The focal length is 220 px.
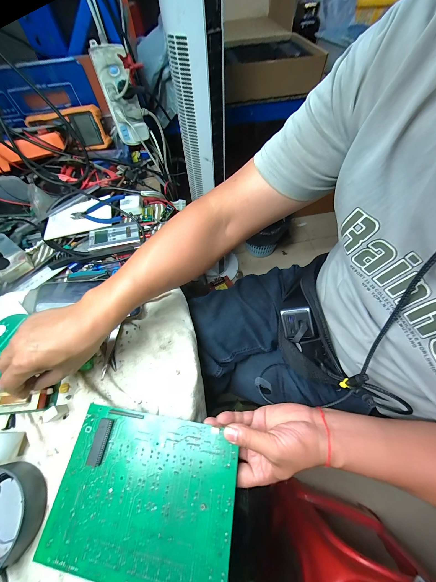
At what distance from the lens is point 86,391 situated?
0.320m

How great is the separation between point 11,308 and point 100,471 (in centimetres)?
30.5

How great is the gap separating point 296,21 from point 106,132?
3.009 feet

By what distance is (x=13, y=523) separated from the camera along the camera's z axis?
256 mm

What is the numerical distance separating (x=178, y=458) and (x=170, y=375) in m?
0.109

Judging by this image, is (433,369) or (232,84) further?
(232,84)

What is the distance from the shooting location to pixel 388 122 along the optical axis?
0.175 metres

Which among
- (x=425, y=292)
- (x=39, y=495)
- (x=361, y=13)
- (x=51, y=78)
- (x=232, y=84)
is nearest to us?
(x=425, y=292)

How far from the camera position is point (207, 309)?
43.8 cm

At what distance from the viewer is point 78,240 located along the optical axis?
47.1 cm

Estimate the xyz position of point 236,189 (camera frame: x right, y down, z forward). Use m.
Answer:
(0.024, -0.132, 0.282)

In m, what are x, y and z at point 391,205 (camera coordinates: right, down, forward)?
(0.162, -0.080, 0.202)

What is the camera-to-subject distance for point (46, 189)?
50.6cm

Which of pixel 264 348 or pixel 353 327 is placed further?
pixel 264 348

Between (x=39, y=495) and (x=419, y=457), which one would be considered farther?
(x=39, y=495)

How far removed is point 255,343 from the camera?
0.464 m

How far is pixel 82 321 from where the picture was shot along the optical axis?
25.9 cm

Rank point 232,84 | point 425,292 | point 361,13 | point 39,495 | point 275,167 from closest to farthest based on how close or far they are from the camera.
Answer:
point 425,292
point 275,167
point 39,495
point 232,84
point 361,13

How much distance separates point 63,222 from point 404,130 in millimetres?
551

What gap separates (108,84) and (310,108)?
0.456m

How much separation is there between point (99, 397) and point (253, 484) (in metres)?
0.238

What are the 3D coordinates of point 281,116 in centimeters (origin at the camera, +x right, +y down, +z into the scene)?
(24.0, -65.6, 81.6)

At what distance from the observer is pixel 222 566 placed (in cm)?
22.7
